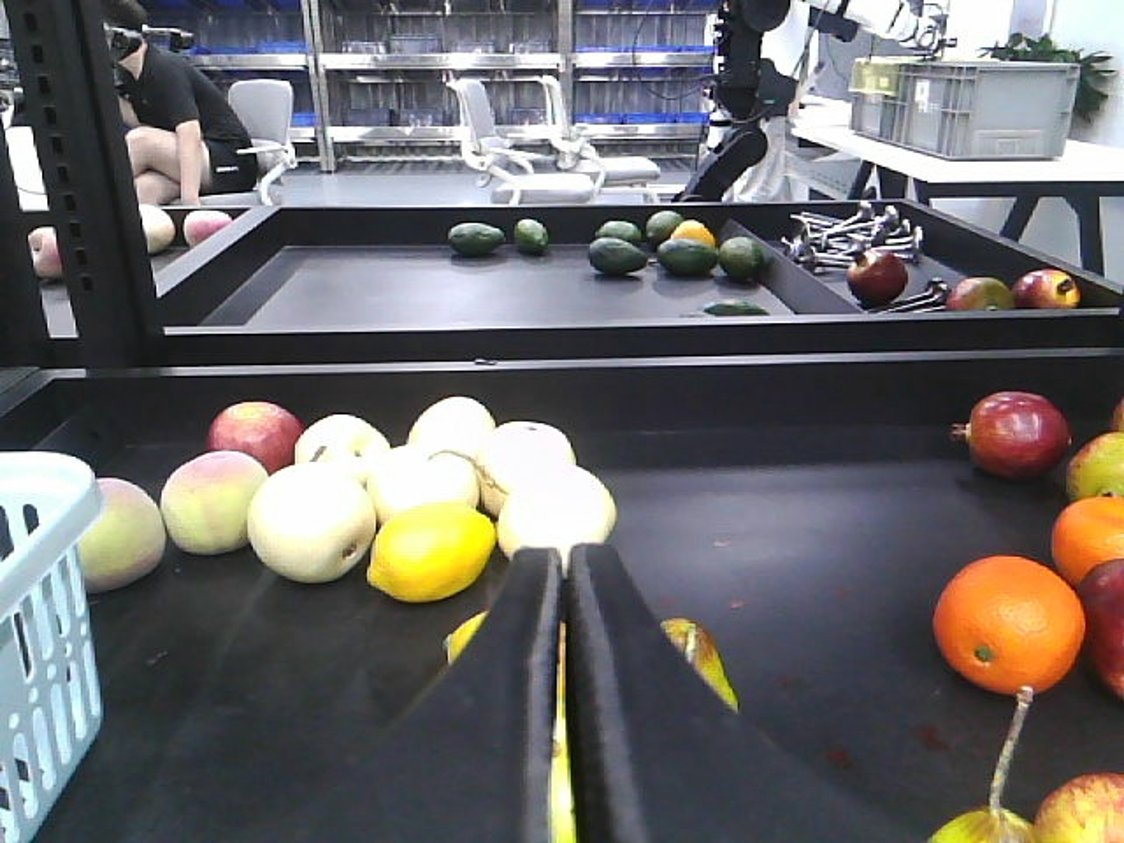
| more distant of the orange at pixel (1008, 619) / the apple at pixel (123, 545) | apple |
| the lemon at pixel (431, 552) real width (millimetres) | 80 |
